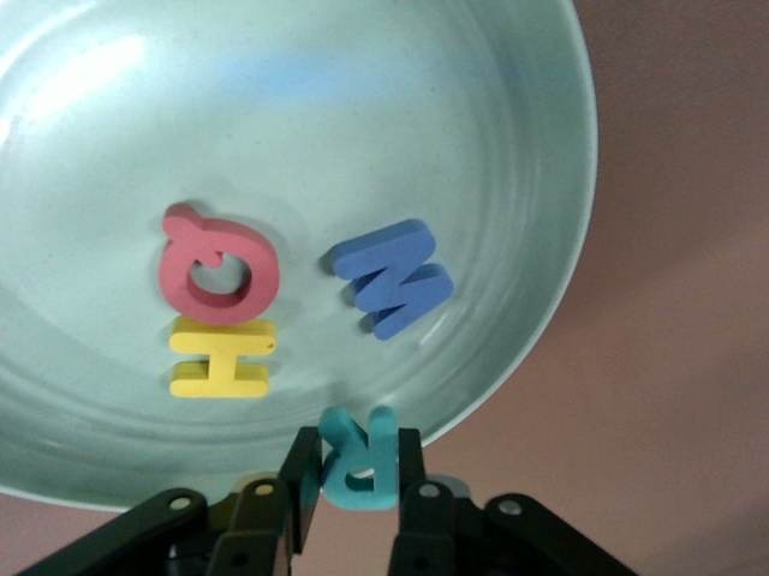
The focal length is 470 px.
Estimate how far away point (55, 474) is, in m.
0.148
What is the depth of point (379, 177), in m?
0.135
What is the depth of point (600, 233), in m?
0.175
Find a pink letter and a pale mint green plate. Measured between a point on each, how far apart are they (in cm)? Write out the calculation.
Pink letter: pixel (198, 239), depth ≈ 12.5 cm
Pale mint green plate: pixel (319, 123), depth ≈ 12.2 cm
Gap across the image ≈ 4.5 cm
Depth gap = 12.5 − 12.2 = 0.3 cm
Straight-line distance = √(gap across the image² + depth gap²) = √(4.5² + 0.3²) = 4.5 cm
